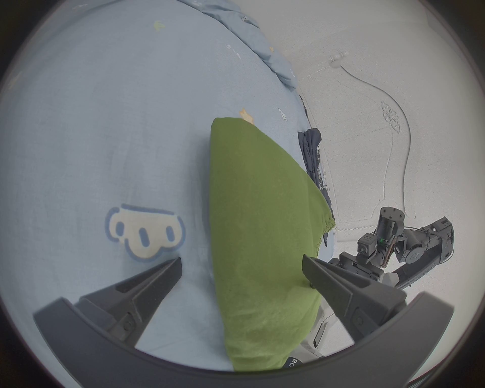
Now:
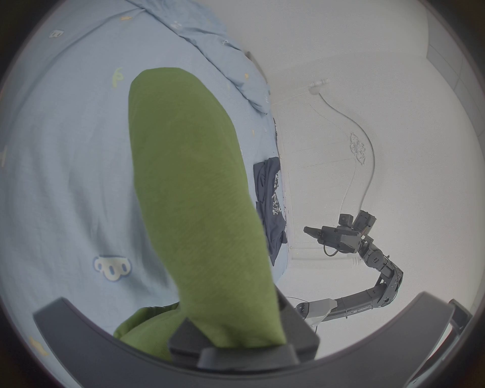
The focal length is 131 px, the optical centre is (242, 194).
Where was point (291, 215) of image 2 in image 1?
[333, 194]
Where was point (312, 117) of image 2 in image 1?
[339, 90]
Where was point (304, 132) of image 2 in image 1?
[334, 106]
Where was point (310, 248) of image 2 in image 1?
[353, 229]
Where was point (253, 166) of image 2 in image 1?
[298, 134]
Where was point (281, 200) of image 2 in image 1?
[322, 176]
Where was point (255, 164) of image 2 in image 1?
[298, 132]
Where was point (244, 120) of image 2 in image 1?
[279, 89]
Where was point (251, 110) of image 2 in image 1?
[281, 83]
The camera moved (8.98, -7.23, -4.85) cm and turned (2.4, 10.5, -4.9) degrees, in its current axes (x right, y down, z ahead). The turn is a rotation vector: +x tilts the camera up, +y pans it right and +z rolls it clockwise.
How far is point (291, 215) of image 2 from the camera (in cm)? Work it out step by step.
Match in image 1: (333, 194)
Lens distortion: too large to triangulate
Depth by eye ≈ 84.1 cm
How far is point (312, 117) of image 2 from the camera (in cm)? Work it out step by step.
Match in image 1: (339, 90)
Lens distortion: too large to triangulate
Depth by eye ≈ 84.1 cm
